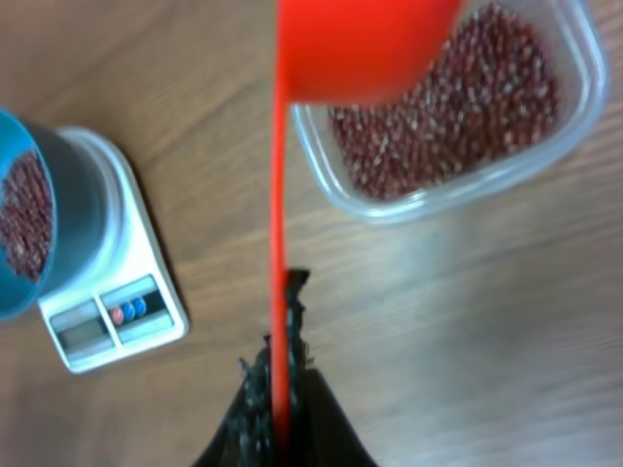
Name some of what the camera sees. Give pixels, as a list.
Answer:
- red scoop (360, 45)

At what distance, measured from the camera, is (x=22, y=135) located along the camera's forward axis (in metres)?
0.359

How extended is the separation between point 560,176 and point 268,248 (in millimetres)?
218

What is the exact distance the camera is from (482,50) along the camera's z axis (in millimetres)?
268

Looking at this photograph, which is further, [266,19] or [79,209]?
[266,19]

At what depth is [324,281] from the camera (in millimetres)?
341

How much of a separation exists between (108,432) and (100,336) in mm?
109

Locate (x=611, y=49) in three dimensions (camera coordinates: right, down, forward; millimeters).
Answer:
(188, -115, 270)

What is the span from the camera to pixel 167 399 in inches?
15.71

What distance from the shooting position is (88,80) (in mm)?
407

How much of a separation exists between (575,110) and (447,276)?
134 millimetres

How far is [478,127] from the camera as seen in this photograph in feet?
0.874

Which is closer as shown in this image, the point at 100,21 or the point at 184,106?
the point at 184,106

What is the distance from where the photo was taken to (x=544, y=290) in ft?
0.956

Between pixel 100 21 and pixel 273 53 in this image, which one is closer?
pixel 273 53

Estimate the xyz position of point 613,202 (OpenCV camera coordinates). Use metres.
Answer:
(0.192, -0.020, 0.275)

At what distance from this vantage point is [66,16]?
412mm

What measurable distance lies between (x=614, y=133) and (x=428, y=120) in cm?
11.5
